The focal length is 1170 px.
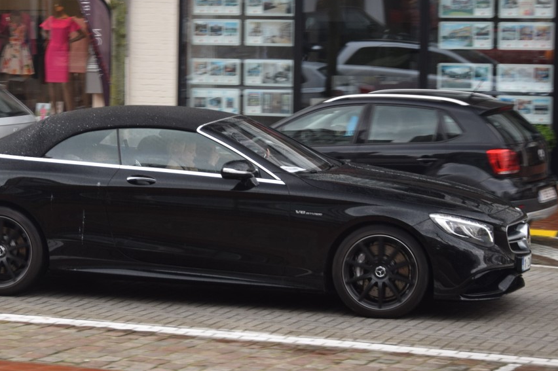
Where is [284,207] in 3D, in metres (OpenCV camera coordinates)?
(0.04, 0.16, 8.32)

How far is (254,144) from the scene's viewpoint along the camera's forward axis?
877cm

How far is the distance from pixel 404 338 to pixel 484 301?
5.19 ft

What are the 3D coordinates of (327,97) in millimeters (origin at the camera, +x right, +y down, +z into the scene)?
(760, -1388, 18563)

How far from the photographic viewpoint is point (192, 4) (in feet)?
61.9

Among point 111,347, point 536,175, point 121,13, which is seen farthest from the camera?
point 121,13

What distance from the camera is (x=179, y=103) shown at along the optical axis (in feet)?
62.4

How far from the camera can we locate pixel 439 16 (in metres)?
17.9

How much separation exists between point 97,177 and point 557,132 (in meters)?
10.5

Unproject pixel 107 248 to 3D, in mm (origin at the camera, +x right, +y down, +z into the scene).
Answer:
(-1273, 465, 8602)

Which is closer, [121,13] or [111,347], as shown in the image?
[111,347]

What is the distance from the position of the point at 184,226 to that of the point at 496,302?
252 cm

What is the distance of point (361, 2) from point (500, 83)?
2.46m

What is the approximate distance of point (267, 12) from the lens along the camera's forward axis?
18.6m

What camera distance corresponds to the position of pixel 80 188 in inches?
339

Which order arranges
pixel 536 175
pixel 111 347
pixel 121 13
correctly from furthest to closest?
pixel 121 13
pixel 536 175
pixel 111 347

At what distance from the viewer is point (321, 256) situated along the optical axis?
8.27 meters

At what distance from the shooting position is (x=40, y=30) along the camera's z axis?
2000 centimetres

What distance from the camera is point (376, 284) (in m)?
8.23

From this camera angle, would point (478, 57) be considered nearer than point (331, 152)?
No

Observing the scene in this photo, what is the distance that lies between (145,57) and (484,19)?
5404 millimetres

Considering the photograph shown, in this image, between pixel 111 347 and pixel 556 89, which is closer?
pixel 111 347

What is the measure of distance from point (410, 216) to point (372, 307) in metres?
0.70
